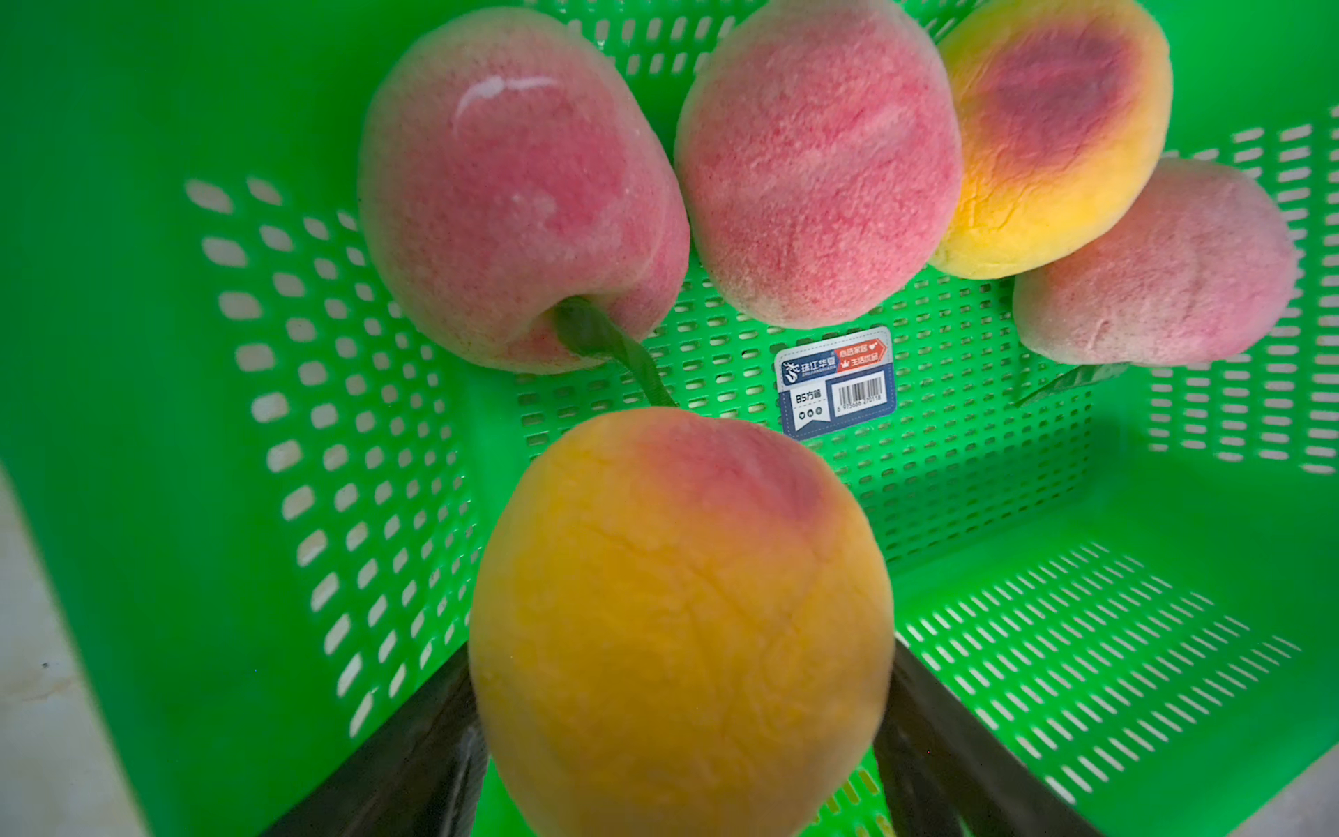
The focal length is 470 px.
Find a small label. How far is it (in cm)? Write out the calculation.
Pixel: (835, 385)
Endpoints: (827, 340), (847, 427)
Size in pixels = √((847 - 827)² + (427 - 340)²) = 89 px
Physical size ≈ 3.4 cm
Distance = focal length × physical size / size in pixels = 470 × 3.4 / 89 = 18.0 cm
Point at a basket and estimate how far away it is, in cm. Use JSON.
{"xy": [144, 434], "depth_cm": 5.9}
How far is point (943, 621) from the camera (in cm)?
20.2
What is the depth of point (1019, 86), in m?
0.127
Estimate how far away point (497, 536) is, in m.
0.077
